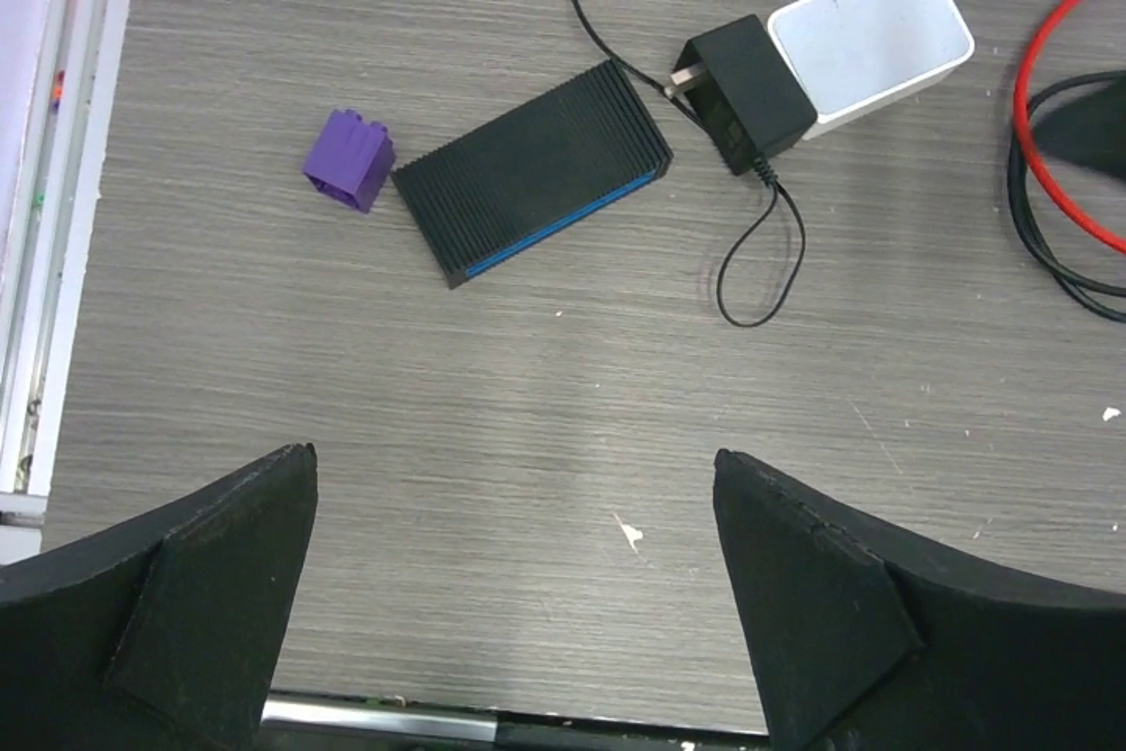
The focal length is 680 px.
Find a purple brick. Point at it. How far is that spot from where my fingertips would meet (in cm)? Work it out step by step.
Where the fingertips would meet: pixel (514, 460), depth ≈ 14.9 cm
Purple brick: pixel (352, 157), depth ≈ 35.2 cm
Forward = object depth − fingertip depth = 35.2 − 14.9 = 20.3 cm
Right of the fingertips ≈ -8.8 cm
Down from the fingertips ≈ -13.4 cm
Straight-line distance = √(forward² + right² + down²) = √(20.3² + (-8.8)² + (-13.4)²) = 25.9 cm
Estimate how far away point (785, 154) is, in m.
0.39
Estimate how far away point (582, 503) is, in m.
0.37
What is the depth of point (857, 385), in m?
0.38
